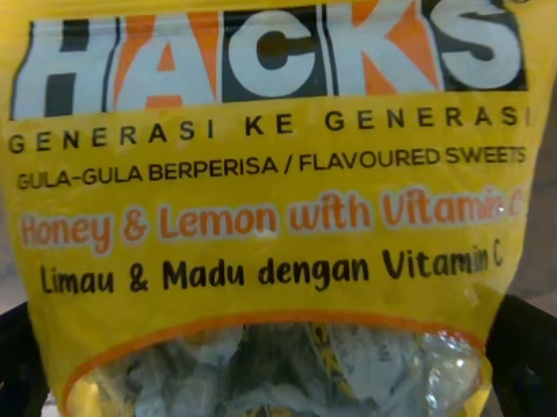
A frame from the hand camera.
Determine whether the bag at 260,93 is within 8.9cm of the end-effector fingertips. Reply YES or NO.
YES.
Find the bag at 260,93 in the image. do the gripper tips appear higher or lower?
Lower.
